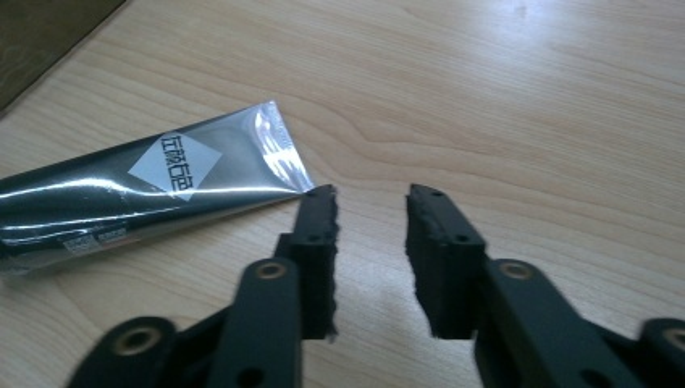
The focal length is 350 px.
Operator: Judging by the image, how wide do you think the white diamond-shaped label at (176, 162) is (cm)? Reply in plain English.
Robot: Something like 2.9 cm.
